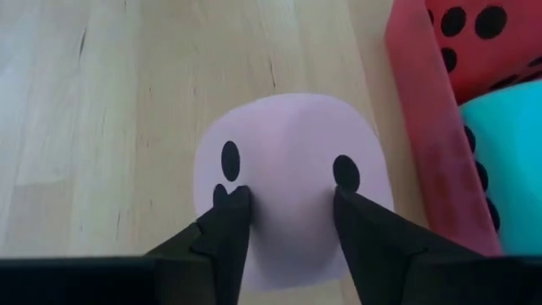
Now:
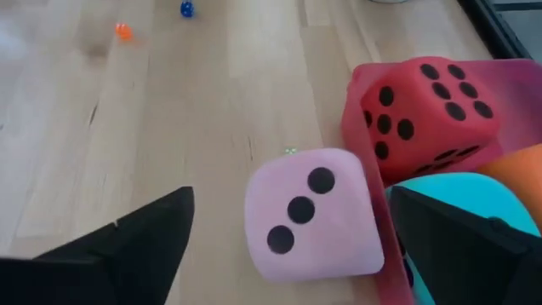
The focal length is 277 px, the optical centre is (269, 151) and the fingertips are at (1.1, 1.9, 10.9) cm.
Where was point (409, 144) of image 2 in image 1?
[493, 45]
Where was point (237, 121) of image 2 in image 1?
[254, 40]
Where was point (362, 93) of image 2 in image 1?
out of view
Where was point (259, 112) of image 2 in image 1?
[280, 27]
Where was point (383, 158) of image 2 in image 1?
[449, 71]
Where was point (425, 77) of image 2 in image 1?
out of view
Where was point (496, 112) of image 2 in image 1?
out of view
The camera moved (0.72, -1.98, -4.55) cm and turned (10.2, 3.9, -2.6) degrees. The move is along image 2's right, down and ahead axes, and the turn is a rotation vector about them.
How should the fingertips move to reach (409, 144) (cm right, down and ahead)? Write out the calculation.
Match in image 1: (493, 45)
Lens distortion: small
Corrected for the turn = (493, 45) rotated by (-10.2, -3.9, 2.6) degrees = (457, 111)
Shift in x = 457 - 409 = 48 px
Pixels from centre = 457 - 269 = 188 px
Depth = (focal length * move right - pixels from centre * move ahead) / shift = (277 * 0.72 - 188 * (-4.55)) / 48 = (199.44 - (-855.4)) / 48 = 1054.84 / 48 = 22.0 cm
Right of the camera = (x - centre x) * depth / focal length = (409 - 269) * 22.0 / 277 = 11.1 cm
Down from the camera = (y - centre y) * depth / focal length = (144 - 151) * 22.0 / 277 = -0.6 cm
Offset = (right, down, depth) - fingertips = (11.1, -0.6, 22.0) - (1.1, 1.9, 10.9) = (10.0, -2.5, 11.1) cm
If I closed now, would that point be between the fingertips? no
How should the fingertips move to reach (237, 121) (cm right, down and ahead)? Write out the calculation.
Match in image 1: (254, 40)
Lens distortion: small
Corrected for the turn = (254, 40) rotated by (-10.2, -3.9, 2.6) degrees = (240, 93)
Shift in y = 93 - 121 = -28 px
Pixels from centre = 93 - 151 = -58 px
Depth = (focal length * move down - pixels from centre * move ahead) / shift = (277 * (-1.98) - (-58) * (-4.55)) / (-28) = (-548.46 - 263.9) / (-28) = -812.36 / (-28) = 29.0 cm
Right of the camera = (x - centre x) * depth / focal length = (237 - 269) * 29.0 / 277 = -3.4 cm
Down from the camera = (y - centre y) * depth / focal length = (121 - 151) * 29.0 / 277 = -3.1 cm
Offset = (right, down, depth) - fingertips = (-3.4, -3.1, 29.0) - (1.1, 1.9, 10.9) = (-4.5, -5.0, 18.1) cm
If I closed now, would that point be between the fingertips? no
